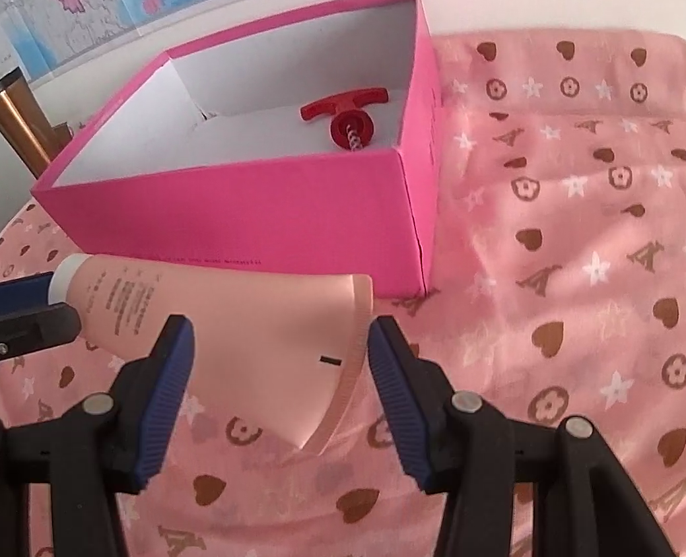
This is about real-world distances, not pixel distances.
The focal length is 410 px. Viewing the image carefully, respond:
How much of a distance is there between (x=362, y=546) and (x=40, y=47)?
0.738 metres

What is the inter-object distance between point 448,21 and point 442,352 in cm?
30.6

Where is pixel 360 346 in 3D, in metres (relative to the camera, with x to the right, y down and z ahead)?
(0.006, 0.021, 0.127)

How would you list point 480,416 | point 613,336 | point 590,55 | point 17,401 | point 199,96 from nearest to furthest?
point 480,416 → point 613,336 → point 17,401 → point 590,55 → point 199,96

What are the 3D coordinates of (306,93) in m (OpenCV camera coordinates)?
(-0.035, -0.191, 0.389)

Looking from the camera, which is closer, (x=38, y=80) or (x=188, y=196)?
(x=188, y=196)

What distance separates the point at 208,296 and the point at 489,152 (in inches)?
9.85

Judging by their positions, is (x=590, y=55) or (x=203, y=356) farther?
(x=590, y=55)

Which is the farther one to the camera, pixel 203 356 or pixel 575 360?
pixel 575 360

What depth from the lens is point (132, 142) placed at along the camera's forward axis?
1.139 feet

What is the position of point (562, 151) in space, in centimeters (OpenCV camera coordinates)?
(17.4, -9.0, 27.1)

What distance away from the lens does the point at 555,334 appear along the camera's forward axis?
0.614 ft

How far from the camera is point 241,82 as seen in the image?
15.42 inches

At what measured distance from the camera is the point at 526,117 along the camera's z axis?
308mm

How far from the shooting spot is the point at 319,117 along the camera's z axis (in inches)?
14.63

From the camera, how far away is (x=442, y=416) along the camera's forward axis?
79 millimetres

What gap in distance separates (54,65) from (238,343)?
2.114 ft

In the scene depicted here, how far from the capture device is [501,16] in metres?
0.302

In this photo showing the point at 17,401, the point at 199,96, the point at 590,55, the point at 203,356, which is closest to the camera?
the point at 203,356

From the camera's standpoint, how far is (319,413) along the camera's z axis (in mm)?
125

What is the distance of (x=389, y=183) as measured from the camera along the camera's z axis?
0.537 ft

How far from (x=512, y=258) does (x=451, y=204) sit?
6.2cm

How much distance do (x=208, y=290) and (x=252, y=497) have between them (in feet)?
0.367
